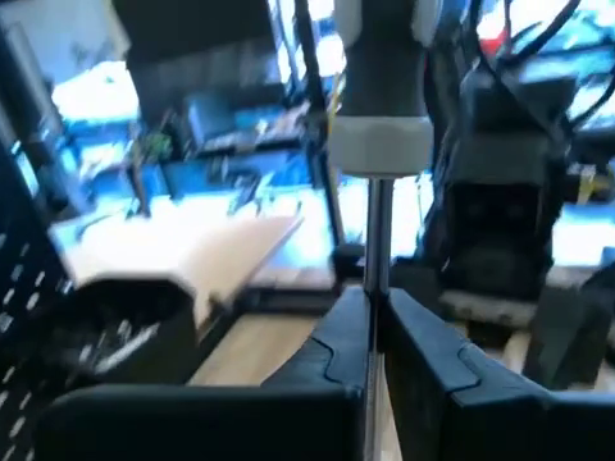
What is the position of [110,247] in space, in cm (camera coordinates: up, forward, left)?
(-5.2, 126.6, 58.9)

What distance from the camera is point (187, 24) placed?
324.9 centimetres

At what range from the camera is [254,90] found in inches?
129.33

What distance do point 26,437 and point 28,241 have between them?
0.147 metres

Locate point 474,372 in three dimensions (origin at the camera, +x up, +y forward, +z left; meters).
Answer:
(-0.021, 0.061, -0.025)

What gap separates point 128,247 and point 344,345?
127.4cm

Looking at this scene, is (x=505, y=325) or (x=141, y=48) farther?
(x=141, y=48)

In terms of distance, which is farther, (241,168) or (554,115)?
(241,168)

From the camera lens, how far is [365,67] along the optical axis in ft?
0.271

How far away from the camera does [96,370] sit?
25.5 cm

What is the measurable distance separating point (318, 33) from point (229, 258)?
0.583 m

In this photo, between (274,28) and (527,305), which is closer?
(527,305)

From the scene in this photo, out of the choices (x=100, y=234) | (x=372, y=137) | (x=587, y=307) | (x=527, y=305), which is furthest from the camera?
(x=100, y=234)

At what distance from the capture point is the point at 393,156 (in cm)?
8.3

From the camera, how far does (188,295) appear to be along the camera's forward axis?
1.026 ft

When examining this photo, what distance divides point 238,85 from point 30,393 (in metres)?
3.255

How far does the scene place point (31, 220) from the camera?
0.329m

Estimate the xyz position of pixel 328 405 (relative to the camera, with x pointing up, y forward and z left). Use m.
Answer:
(-0.015, 0.034, -0.002)

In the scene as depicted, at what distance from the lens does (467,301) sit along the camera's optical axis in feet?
0.720

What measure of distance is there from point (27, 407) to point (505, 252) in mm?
353

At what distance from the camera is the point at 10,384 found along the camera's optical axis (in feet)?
1.010

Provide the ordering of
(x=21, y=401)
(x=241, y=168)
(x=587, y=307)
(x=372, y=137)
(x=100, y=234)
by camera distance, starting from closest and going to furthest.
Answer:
(x=372, y=137) < (x=587, y=307) < (x=21, y=401) < (x=100, y=234) < (x=241, y=168)

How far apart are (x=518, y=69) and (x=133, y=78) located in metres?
3.737
